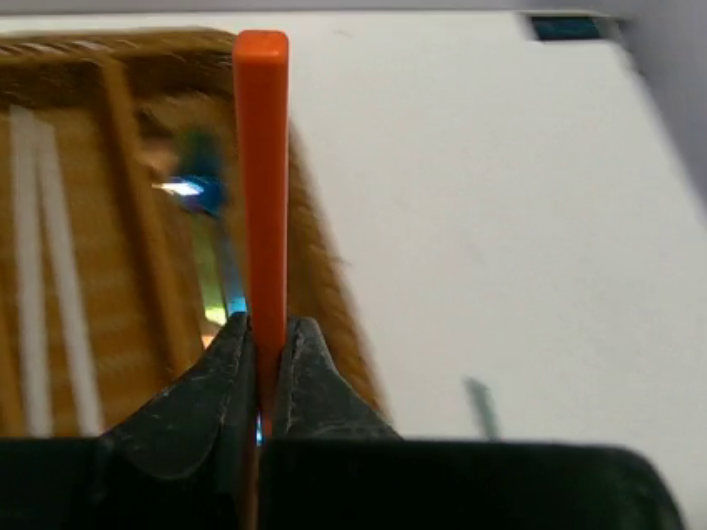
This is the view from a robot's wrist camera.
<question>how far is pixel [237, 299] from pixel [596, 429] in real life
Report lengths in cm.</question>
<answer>29.1</answer>
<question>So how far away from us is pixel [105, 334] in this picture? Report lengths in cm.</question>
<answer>37.6</answer>
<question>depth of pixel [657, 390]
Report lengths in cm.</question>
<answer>54.8</answer>
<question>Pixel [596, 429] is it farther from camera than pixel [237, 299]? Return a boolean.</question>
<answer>true</answer>
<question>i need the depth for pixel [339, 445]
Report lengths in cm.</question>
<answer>3.5</answer>
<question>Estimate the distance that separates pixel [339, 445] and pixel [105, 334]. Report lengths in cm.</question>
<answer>37.1</answer>
